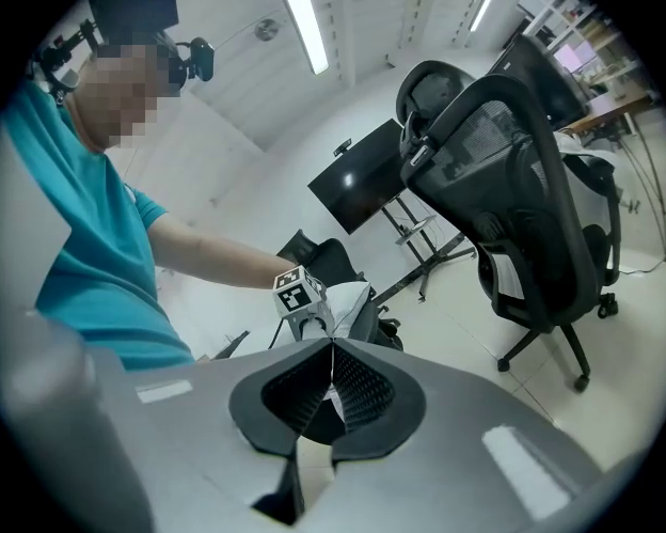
<question>Need depth of the point at (449, 192) from the camera. [metres] No need to be exact. Tell me briefly.</question>
<answer>Approximately 0.4 metres.</answer>
<question>How far is the point at (321, 267) from me, looking through this camera? [metres] No need to be exact. Tell me briefly.</question>
<answer>Close to 0.8 metres.</answer>
<question>Is the point at (344, 250) or the point at (244, 152) the nearer one? Answer in a sentence.</question>
<answer>The point at (344, 250) is closer.</answer>
<question>How far is the point at (430, 255) from where the picture was taken? [metres] No need to be exact. Tell me briefly.</question>
<answer>Close to 1.8 metres.</answer>
<question>What distance separates the point at (235, 178) from the camera? [metres] No need to be exact. Tell me briefly.</question>
<answer>Approximately 2.0 metres.</answer>
<question>Can you estimate how far the point at (333, 141) is from the point at (244, 152)? [metres] No need to be exact. Answer in a sentence.</question>
<answer>The distance is about 1.2 metres.</answer>
